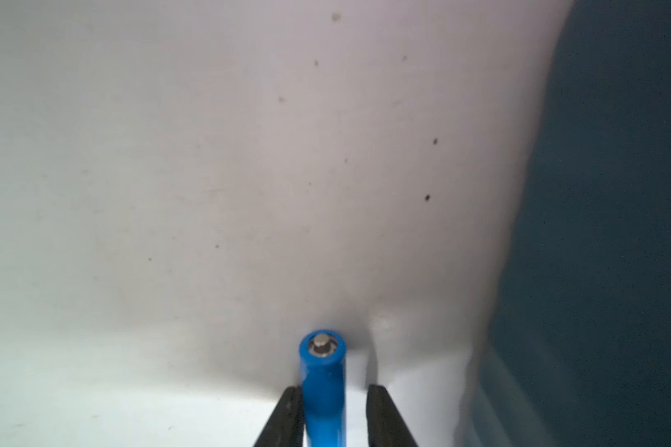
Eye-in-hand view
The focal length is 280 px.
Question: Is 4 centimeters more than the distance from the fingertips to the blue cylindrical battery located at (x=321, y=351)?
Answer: yes

